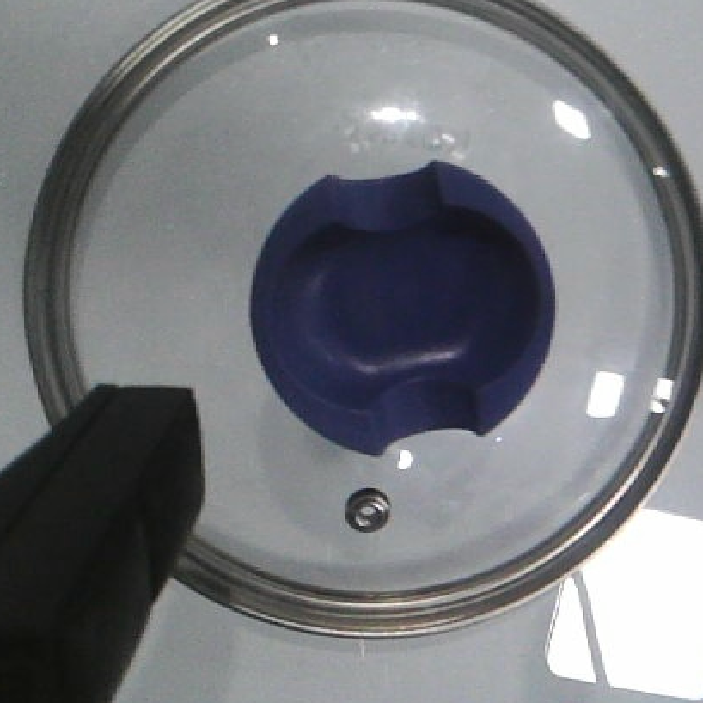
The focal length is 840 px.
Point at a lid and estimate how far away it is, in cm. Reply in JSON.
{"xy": [366, 205], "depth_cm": 17.4}
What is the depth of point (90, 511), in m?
0.078
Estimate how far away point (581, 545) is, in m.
0.229
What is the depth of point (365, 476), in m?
0.226
